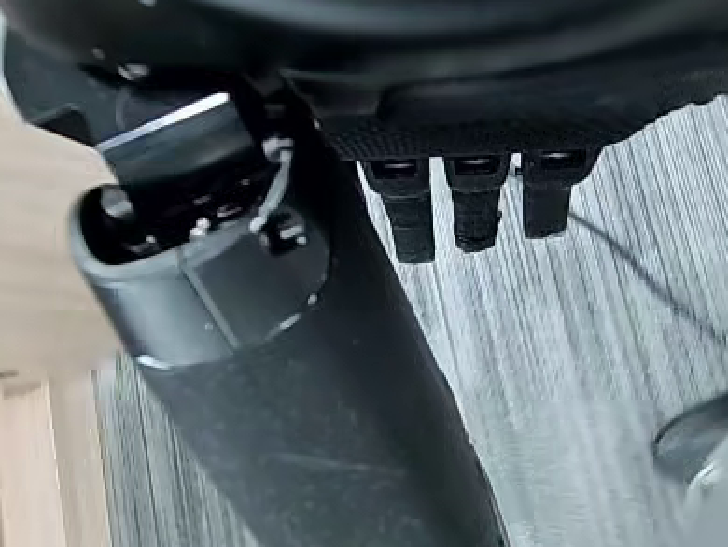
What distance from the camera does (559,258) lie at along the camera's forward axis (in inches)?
22.65

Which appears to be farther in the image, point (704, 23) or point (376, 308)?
point (376, 308)

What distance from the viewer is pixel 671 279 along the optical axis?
52.6 cm

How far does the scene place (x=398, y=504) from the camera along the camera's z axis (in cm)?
7.9

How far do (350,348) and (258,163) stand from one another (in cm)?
2.4

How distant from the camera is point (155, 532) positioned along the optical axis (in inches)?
29.37

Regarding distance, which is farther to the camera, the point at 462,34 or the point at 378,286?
the point at 378,286

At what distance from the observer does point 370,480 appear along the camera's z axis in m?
0.076

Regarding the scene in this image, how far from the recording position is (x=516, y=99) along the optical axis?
6.1cm

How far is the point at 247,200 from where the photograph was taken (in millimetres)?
65

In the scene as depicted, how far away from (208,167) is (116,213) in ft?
0.044

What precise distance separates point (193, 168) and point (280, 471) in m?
0.039

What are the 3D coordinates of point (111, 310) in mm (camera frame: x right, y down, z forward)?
(-27, 4, 65)

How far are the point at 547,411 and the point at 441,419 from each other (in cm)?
52.9

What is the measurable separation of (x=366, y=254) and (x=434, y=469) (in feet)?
0.110

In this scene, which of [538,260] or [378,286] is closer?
[378,286]

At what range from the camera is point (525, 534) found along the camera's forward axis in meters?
0.564

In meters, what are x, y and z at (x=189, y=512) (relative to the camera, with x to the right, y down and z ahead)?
(-0.219, 0.303, 0.726)

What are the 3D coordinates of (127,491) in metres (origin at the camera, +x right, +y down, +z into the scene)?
(-0.310, 0.291, 0.769)

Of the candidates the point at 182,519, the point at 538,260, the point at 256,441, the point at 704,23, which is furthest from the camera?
the point at 182,519

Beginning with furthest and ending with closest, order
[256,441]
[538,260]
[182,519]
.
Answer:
[182,519] → [538,260] → [256,441]

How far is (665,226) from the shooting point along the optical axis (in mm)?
533

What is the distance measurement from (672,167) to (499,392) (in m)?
0.285
